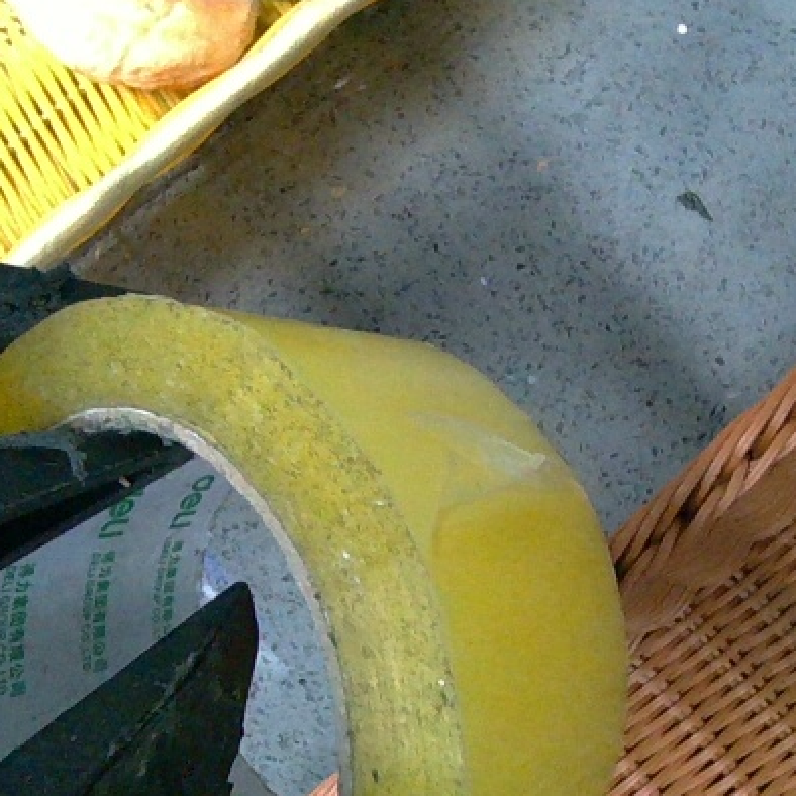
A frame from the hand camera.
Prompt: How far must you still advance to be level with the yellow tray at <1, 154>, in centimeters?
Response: around 21.4 cm

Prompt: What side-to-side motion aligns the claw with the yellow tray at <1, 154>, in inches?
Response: 7.3 in to the left

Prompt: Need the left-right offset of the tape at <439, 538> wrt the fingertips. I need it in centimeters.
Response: 1.5 cm to the left

